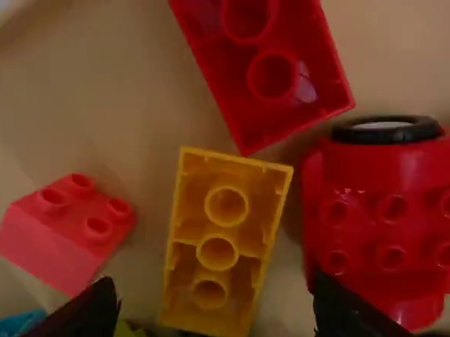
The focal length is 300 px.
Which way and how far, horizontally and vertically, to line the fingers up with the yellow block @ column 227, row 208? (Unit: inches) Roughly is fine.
0 inches right / 1 inch up

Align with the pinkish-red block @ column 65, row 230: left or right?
left

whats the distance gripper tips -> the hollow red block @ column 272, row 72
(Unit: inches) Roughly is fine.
around 3 inches

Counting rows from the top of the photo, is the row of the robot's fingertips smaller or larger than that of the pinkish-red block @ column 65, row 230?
larger

